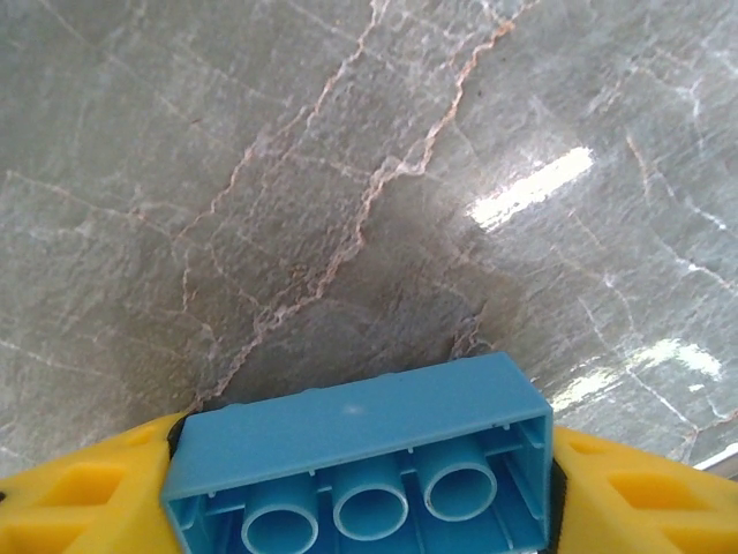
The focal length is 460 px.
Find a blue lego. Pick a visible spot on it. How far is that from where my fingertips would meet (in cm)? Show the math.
Where the fingertips would meet: pixel (369, 446), depth ~ 9.4 cm
Blue lego: pixel (427, 461), depth ~ 7.9 cm
Forward = object depth - fingertip depth = 7.9 - 9.4 = -1.5 cm
Right of the fingertips ~ 1.0 cm
Down from the fingertips ~ -0.3 cm
Total distance = sqrt(forward**2 + right**2 + down**2) = sqrt((-1.5)**2 + 1.0**2 + (-0.3)**2) = 1.8 cm
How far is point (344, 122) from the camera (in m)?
0.074
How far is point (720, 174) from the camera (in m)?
0.086
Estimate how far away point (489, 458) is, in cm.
8.9
